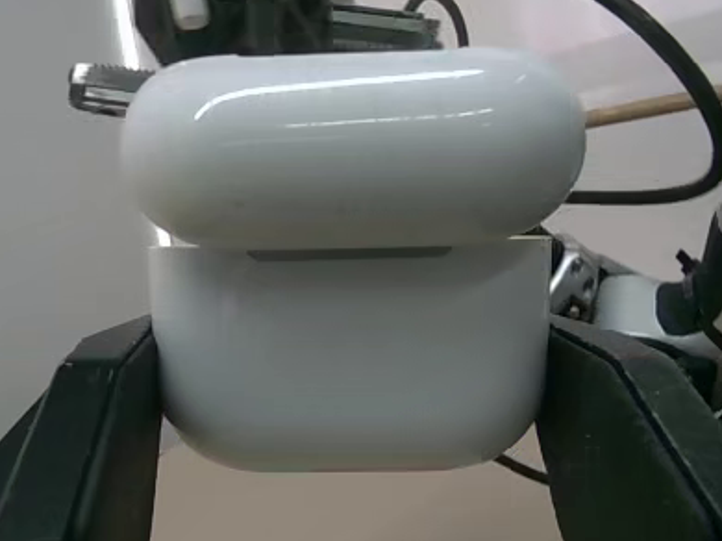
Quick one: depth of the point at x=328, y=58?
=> 7.6 cm
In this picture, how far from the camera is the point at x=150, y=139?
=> 7.2 cm
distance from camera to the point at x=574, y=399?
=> 8.7 cm
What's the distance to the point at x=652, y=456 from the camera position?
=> 6.9 cm
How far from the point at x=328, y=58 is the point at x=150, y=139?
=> 2.0 cm
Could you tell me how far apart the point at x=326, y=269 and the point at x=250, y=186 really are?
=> 1.7 cm
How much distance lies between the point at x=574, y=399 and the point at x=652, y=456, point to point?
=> 1.8 cm
